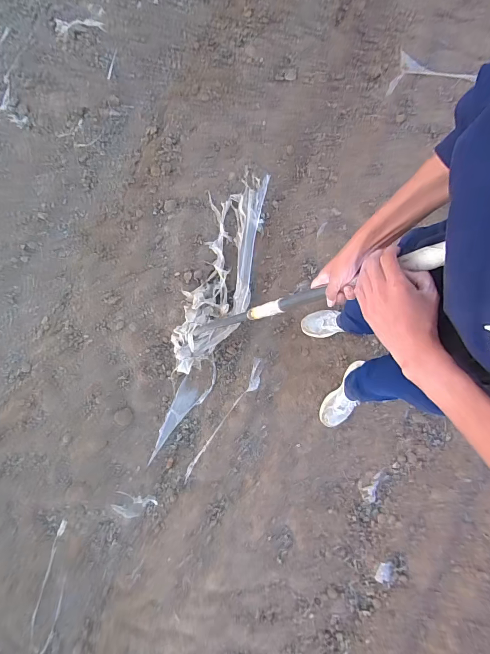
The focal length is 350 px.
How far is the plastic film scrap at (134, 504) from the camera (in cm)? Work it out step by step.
Opposite edges: (115, 500), (155, 506)
Actual size ≈ 16.2 cm
Apparent size = sqrt((155 - 115)^2 + (506 - 500)^2) = 40 px
Depth = focal length * actual size / apparent size = 350 * 16.2 / 40 = 141.8 cm
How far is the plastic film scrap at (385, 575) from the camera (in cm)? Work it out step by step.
Opposite edges: (387, 562), (387, 585)
Actual size ≈ 8.6 cm
Apparent size = 585 - 562 = 23 px
Depth = focal length * actual size / apparent size = 350 * 8.6 / 23 = 130.9 cm
